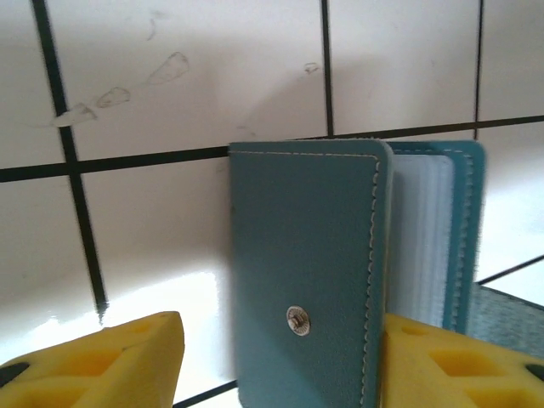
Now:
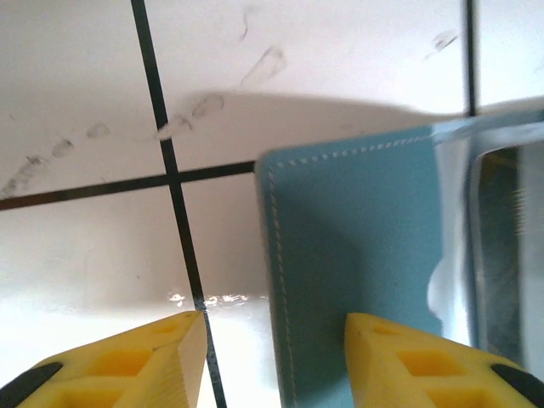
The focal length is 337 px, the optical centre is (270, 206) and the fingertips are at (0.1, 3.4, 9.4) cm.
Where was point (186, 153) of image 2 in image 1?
[89, 142]
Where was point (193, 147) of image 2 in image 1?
[96, 137]
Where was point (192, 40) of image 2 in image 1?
[99, 33]
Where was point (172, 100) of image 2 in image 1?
[76, 88]
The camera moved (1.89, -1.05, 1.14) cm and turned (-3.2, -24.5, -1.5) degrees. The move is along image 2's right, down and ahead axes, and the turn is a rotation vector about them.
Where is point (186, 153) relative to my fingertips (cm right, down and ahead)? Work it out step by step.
Same point in image 1: (89, 142)
Lens distortion: small
Corrected for the turn = (89, 142) rotated by (3.2, 24.5, 1.5) degrees = (249, 128)
Disparity in x = 249 − 186 = 63 px
Pixels from centre = 249 − 270 = -21 px
Depth = (focal length × move right − pixels from centre × move ahead) ÷ disparity = (337 × 1.89 − (-21) × 1.14) ÷ 63 = (636.93 − (-23.94)) ÷ 63 = 660.87 ÷ 63 = 10.5 cm
Right of the camera = (x − centre x) × depth ÷ focal length = (186 − 270) × 10.5 ÷ 337 = -2.6 cm
Down from the camera = (y − centre y) × depth ÷ focal length = (153 − 206) × 10.5 ÷ 337 = -1.7 cm
From the fingertips = (right, down, depth) − fingertips = (-2.6, -1.7, 10.5) − (0.1, 3.4, 9.4) = (-2.7, -5.1, 1.1) cm
If I closed now, would that point be between the fingertips? no
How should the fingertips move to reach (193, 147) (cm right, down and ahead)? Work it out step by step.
Same point in image 1: (96, 137)
Lens distortion: small
Corrected for the turn = (96, 137) rotated by (3.2, 24.5, 1.5) degrees = (254, 123)
Disparity in x = 254 − 193 = 61 px
Pixels from centre = 254 − 270 = -16 px
Depth = (focal length × move right − pixels from centre × move ahead) ÷ disparity = (337 × 1.89 − (-16) × 1.14) ÷ 61 = (636.93 − (-18.24)) ÷ 61 = 655.17 ÷ 61 = 10.7 cm
Right of the camera = (x − centre x) × depth ÷ focal length = (193 − 270) × 10.7 ÷ 337 = -2.4 cm
Down from the camera = (y − centre y) × depth ÷ focal length = (147 − 206) × 10.7 ÷ 337 = -1.9 cm
From the fingertips = (right, down, depth) − fingertips = (-2.4, -1.9, 10.7) − (0.1, 3.4, 9.4) = (-2.5, -5.3, 1.3) cm
If I closed now, would that point be between the fingertips? no
